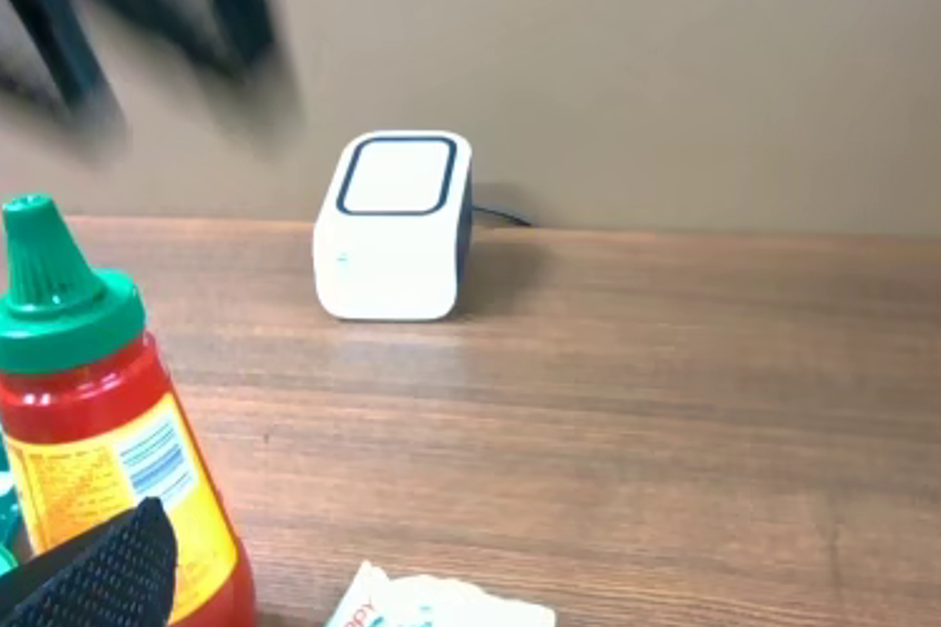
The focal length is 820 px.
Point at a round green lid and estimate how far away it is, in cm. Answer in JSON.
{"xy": [63, 317], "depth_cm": 22.0}
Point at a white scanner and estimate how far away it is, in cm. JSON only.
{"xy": [400, 201], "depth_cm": 51.9}
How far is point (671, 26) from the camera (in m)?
0.57
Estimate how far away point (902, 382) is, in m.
0.45
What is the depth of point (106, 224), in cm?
66.5
